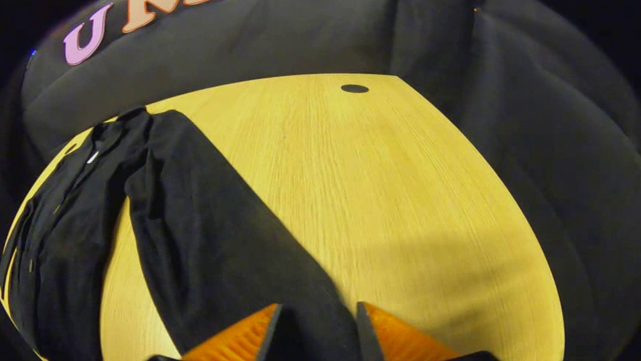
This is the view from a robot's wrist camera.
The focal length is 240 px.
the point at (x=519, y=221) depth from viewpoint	20 cm
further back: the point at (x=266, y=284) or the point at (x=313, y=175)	The point at (x=313, y=175)
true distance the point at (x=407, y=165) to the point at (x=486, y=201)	10 cm
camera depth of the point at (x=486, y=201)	22 cm
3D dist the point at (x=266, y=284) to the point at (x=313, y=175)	13 cm
